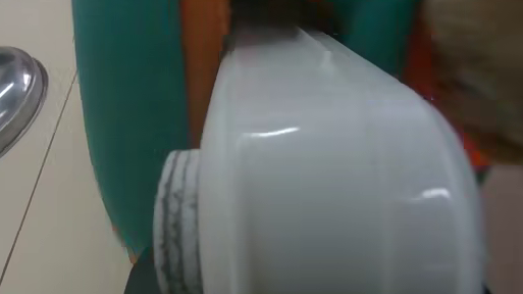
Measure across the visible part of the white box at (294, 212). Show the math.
Actual size ~ 4.9 cm
Opposite edges: (157, 212), (479, 212)
Size in the image = 479 - 157 = 322 px
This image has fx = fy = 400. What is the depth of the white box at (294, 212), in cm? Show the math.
Depth = focal length * actual size / size in the image = 400 * 4.9 / 322 = 6.1 cm
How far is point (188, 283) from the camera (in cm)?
6.4
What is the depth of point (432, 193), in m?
0.06
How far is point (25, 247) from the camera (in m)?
0.34
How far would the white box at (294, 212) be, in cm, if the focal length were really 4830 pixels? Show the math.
Depth = focal length * actual size / size in the image = 4830 * 4.9 / 322 = 73.5 cm
